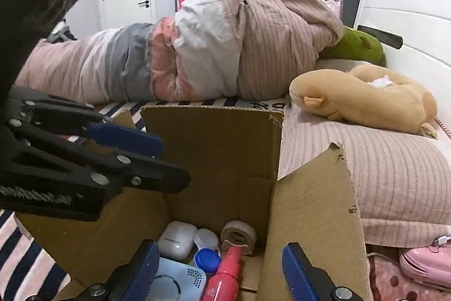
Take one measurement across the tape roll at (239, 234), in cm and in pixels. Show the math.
Actual span ≈ 4.3 cm
Edge pixels: (220, 233), (256, 240)
Apparent span = sqrt((256 - 220)^2 + (240 - 233)^2) = 37 px
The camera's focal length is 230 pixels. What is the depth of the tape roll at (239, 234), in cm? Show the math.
Depth = focal length * actual span / apparent span = 230 * 4.3 / 37 = 26.7 cm
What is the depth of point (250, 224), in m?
0.26
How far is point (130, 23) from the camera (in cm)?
252.5
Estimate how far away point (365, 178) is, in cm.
25.2
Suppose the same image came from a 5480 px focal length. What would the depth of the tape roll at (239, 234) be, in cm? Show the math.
Depth = focal length * actual span / apparent span = 5480 * 4.3 / 37 = 636.9 cm
